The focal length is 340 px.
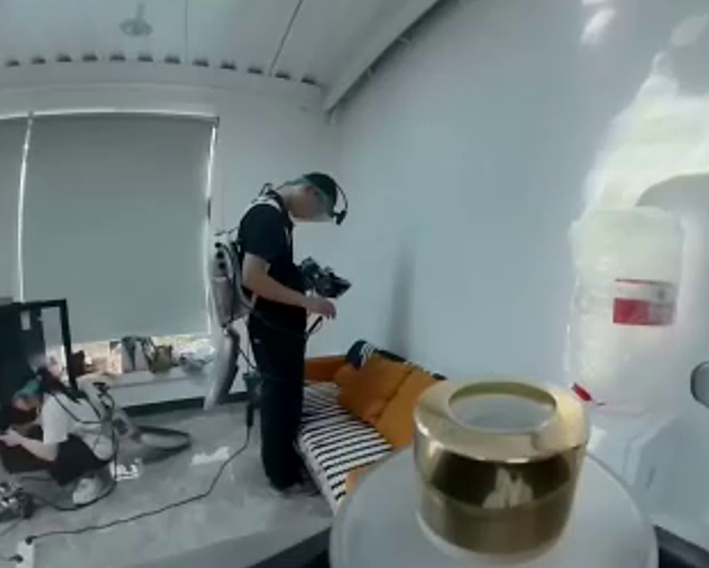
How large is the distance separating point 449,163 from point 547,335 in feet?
3.392

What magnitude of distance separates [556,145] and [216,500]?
2331mm

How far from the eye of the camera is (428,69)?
194.4 centimetres

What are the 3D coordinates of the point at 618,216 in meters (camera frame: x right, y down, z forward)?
(0.551, -0.174, 0.604)

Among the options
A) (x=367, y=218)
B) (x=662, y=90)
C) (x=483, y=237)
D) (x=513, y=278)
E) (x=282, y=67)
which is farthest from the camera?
(x=282, y=67)

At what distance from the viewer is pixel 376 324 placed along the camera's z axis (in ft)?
8.177

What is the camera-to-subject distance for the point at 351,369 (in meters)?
2.473

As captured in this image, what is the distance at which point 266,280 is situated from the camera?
1.611m

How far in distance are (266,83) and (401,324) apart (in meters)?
2.613

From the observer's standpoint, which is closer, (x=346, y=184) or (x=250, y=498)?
(x=250, y=498)

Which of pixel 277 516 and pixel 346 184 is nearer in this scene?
pixel 277 516

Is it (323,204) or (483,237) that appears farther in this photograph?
(323,204)

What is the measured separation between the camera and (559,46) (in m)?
1.057

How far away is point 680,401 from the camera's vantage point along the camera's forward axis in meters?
0.594

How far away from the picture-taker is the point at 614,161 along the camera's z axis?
850mm

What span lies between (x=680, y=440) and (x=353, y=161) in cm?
295.3

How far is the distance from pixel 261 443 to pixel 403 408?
790 mm

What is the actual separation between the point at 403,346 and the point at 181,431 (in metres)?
1.751

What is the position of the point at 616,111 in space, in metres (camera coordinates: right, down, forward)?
(0.756, -0.593, 0.842)

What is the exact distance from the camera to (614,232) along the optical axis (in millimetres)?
610

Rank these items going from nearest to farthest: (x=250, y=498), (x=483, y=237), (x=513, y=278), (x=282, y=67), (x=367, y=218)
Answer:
(x=513, y=278) < (x=483, y=237) < (x=250, y=498) < (x=367, y=218) < (x=282, y=67)

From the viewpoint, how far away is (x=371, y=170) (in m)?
2.628

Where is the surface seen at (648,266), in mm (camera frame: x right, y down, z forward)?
(605, -63, 557)
